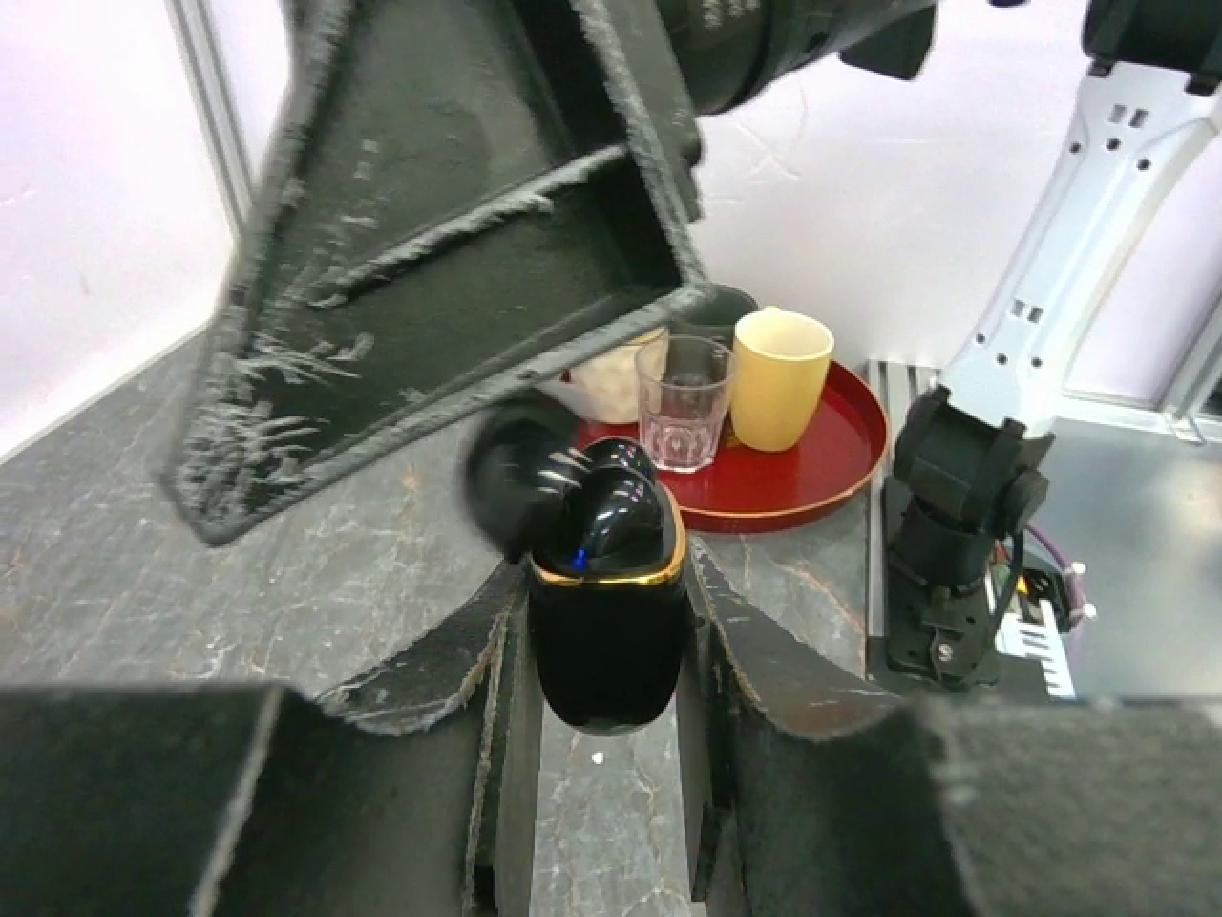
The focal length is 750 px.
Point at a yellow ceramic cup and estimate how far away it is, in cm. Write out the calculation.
Pixel: (783, 377)
Opposite edges: (777, 452), (785, 309)
Span in pixels = √((785 - 777)² + (452 - 309)²) = 143 px
Real span ≈ 12.3 cm
Depth = focal length · real span / span in pixels = 750 · 12.3 / 143 = 64.5 cm
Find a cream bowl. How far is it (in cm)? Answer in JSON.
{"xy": [615, 383], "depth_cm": 64.6}
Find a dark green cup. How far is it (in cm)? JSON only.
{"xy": [722, 306], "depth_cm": 69.8}
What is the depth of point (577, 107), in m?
0.104
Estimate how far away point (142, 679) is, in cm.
45.8
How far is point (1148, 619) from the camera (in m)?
0.525
